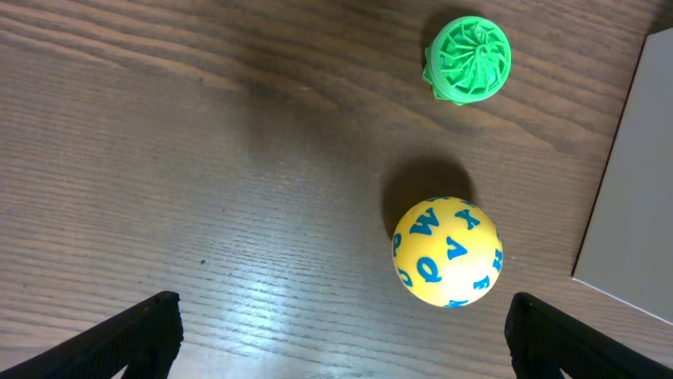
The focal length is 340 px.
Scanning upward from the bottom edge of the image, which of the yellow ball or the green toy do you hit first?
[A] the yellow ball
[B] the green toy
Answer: A
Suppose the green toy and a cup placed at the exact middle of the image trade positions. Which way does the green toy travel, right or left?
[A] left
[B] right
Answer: A
